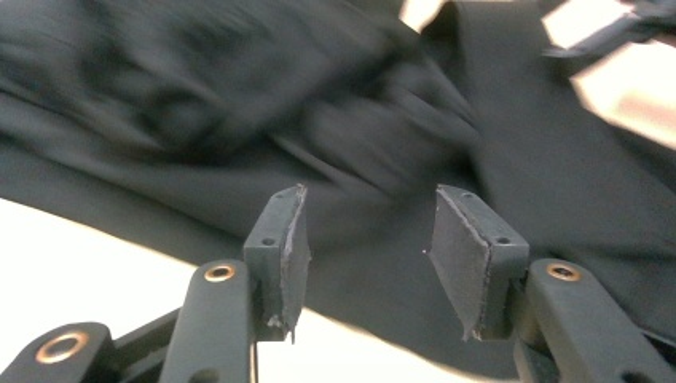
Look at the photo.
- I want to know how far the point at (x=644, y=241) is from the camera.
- around 20.9 cm
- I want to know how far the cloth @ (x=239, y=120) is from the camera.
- around 21.9 cm
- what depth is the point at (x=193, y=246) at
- around 18.5 cm
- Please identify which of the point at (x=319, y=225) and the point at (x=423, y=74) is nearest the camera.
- the point at (x=319, y=225)
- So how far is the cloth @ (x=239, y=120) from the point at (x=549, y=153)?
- around 20.8 cm
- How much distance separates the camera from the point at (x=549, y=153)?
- around 23.6 cm
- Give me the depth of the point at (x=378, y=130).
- around 22.3 cm
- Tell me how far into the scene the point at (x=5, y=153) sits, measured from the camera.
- around 19.3 cm
